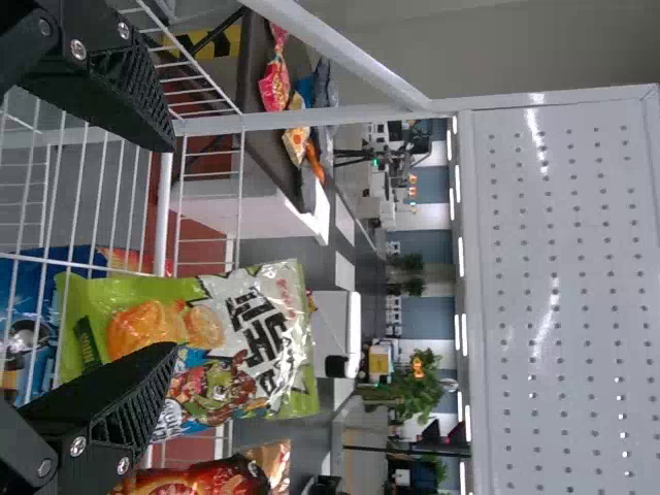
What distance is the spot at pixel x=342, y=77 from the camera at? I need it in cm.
approximately 222.4 cm
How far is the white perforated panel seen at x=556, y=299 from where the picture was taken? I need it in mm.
approximately 385 mm
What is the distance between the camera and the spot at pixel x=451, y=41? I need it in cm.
approximately 190.2 cm
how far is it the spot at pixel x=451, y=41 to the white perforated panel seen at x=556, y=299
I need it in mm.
approximately 1854 mm
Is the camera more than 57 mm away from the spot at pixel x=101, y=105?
yes
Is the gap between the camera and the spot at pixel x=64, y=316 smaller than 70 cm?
yes
